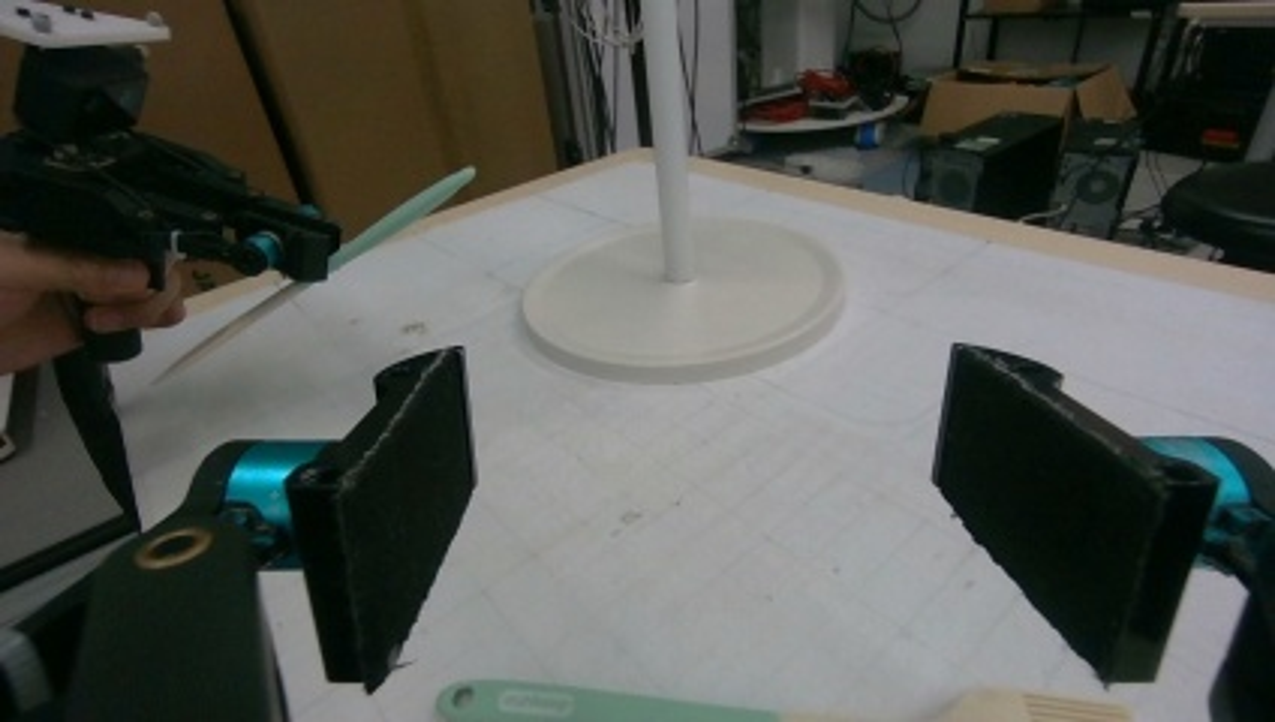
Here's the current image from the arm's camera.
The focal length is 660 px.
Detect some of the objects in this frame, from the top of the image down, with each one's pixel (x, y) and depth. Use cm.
cardboard box: [202, 94], 147.9 cm
black computer tower: [1216, 97], 222.0 cm
cardboard box: [957, 100], 237.8 cm
cardboard box: [377, 103], 166.6 cm
black computer tower: [1099, 160], 148.6 cm
black computer tower: [1002, 166], 155.7 cm
black stool: [1231, 209], 92.2 cm
white round stand: [759, 296], 39.8 cm

